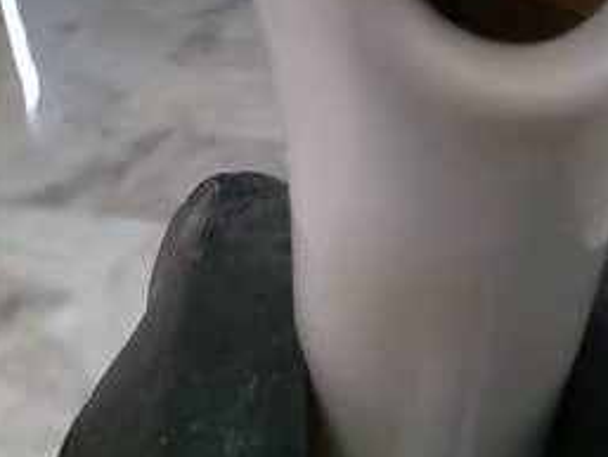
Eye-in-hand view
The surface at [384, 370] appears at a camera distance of 6.5 cm.
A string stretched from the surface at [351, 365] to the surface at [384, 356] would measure 0.3 cm.
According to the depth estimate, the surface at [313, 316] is 6.6 cm from the camera.
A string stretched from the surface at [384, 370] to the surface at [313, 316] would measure 0.6 cm.
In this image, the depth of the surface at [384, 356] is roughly 6.4 cm.
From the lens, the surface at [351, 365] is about 6.6 cm away.
